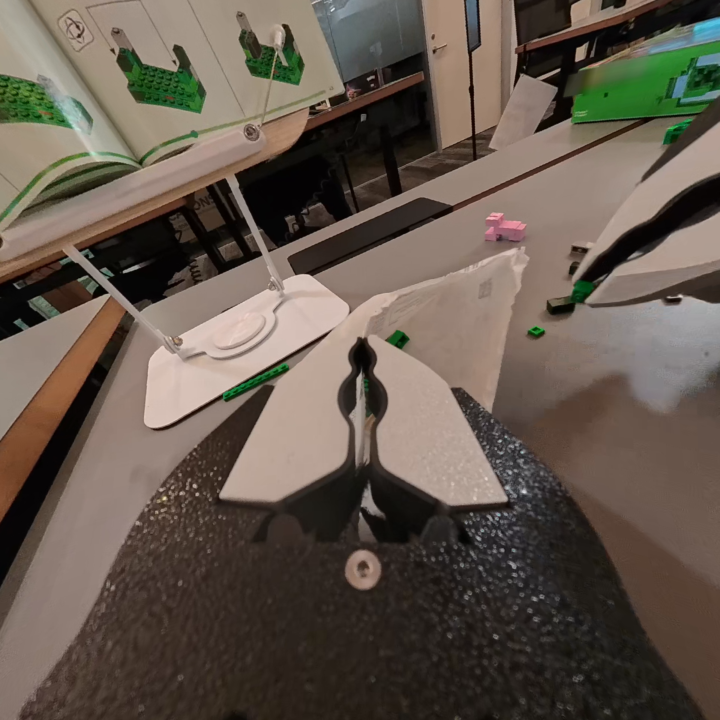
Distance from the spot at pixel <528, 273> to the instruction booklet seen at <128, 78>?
343 mm
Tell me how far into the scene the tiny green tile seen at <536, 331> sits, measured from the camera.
225 mm
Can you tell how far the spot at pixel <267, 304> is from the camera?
382 mm
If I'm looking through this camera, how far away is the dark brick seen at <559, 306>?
228 mm
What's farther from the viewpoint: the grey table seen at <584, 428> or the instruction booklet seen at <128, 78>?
the instruction booklet
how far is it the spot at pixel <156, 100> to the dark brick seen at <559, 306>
330 mm
